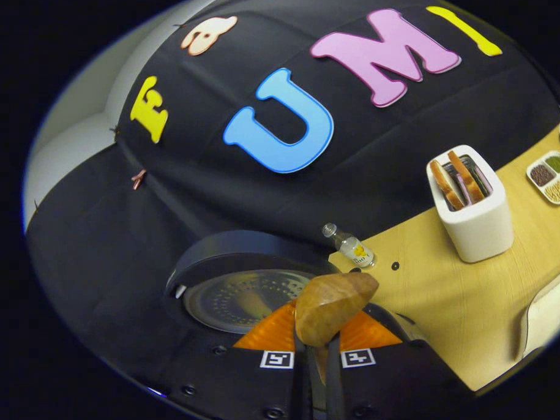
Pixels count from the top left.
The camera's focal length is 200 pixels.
What depth does the camera see the small bottle at pixel (352, 250) at? Give it in cm. Roughly is fine. Answer in a sentence. -> The depth at the small bottle at pixel (352, 250) is 48 cm.
Work out which of the white chopstick holder at pixel (474, 222) and point (318, 185) is closer to the camera. Answer in a sentence. -> From the camera's viewpoint, the closer of the white chopstick holder at pixel (474, 222) and point (318, 185) is the white chopstick holder at pixel (474, 222).
Does point (388, 140) or point (154, 165) sit farther from the camera? Answer in a sentence. -> Given point (388, 140) and point (154, 165), the farther one from the lens is point (154, 165).
Can you tell how far point (211, 182) is from the camera? Give it in cm. Roughly is fine. Tell me briefly. -> Along the camera's viewing axis, point (211, 182) is 72 cm out.
